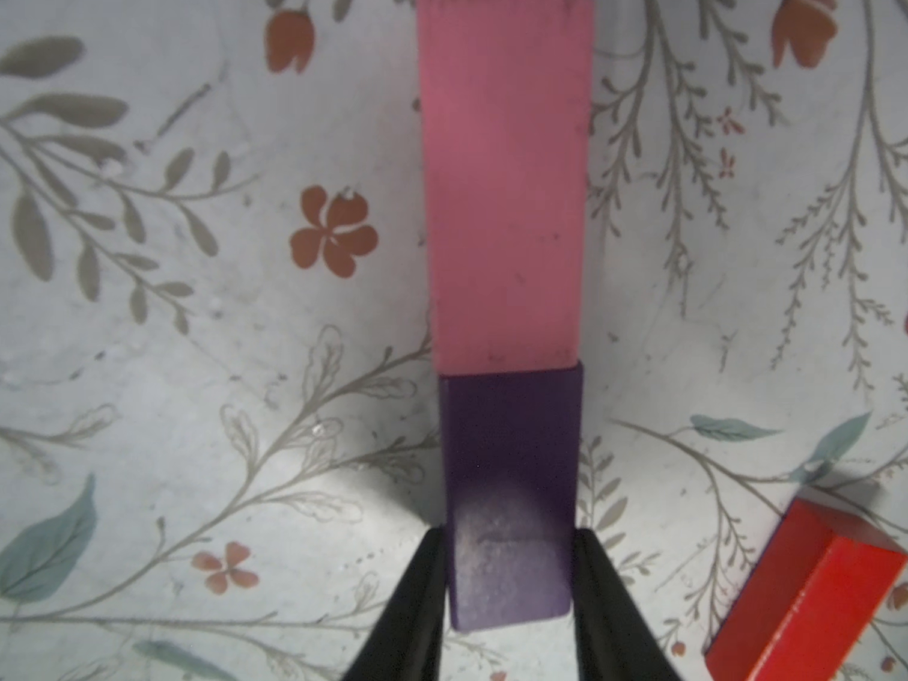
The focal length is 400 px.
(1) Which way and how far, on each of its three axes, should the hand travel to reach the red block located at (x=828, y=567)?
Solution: right: 0.086 m, then down: 0.016 m, then forward: 0.006 m
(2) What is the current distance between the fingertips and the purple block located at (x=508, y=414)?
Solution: approximately 0.038 m
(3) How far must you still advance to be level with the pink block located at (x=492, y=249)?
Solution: approximately 0.005 m
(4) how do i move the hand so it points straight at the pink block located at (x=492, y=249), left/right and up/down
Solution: left: 0.002 m, then up: 0.067 m
